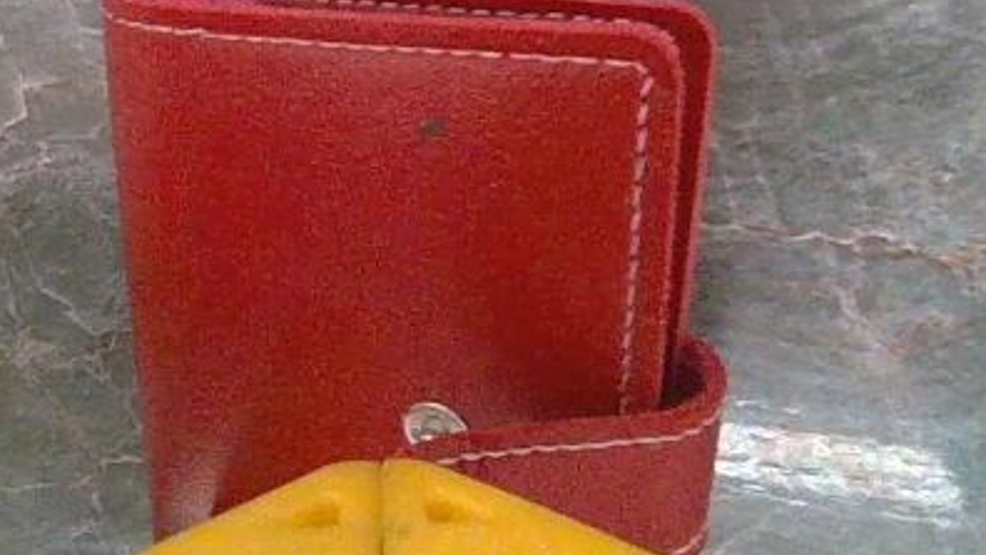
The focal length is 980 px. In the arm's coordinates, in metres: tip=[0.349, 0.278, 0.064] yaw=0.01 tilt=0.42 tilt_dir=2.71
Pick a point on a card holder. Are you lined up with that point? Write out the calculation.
Card holder: pixel (397, 245)
Spot straight below the gripper: (460, 385)
Gap right in the image ≈ -0.008 m
Gap up in the image ≈ 0.017 m
Image right, in the arm's axes = (cos(yaw), sin(yaw)) = (cos(0.01), sin(0.01)) = (1.000, 0.010)
Image up, in the arm's axes = (-sin(yaw), cos(yaw)) = (-0.010, 1.000)
Move = gap right * image right + gap up * image up = -0.008 * (1.000, 0.010) + 0.017 * (-0.010, 1.000) = (-0.008, 0.017) m
New position = tip + move = (0.349, 0.278) + (-0.008, 0.017) = (0.341, 0.295) m
Length of the move = sqrt((-0.008)^2 + 0.017^2) = 0.019 m
Lined up (within 0.02 m)? 0.019 < 0.02, so yes
